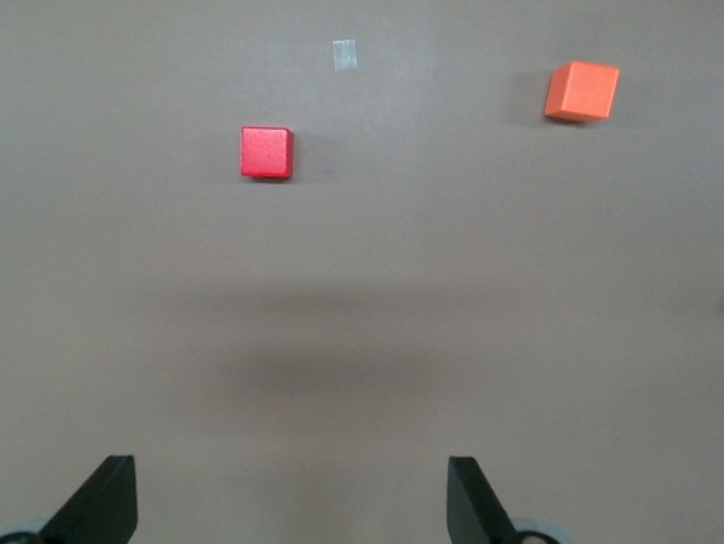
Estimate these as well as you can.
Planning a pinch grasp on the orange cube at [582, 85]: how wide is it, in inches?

2.5

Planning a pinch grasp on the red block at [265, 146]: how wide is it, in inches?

2.0

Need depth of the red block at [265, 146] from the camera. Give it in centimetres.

53.6

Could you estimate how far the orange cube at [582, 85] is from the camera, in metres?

0.515

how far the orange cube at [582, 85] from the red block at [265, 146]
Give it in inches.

12.5

